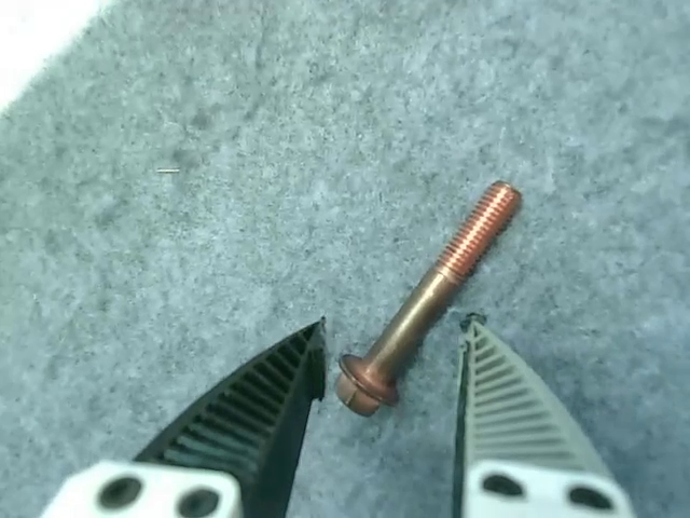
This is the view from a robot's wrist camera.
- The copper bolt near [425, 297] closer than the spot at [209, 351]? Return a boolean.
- True
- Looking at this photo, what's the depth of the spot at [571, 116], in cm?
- 13.2 centimeters from the camera.
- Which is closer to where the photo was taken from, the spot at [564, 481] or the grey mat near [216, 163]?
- Looks like the spot at [564, 481].
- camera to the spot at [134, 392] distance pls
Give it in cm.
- Maybe 16.8 centimeters.
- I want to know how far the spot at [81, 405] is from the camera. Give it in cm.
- Around 17.2 centimeters.
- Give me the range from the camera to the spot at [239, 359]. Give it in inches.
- 6.2 inches.
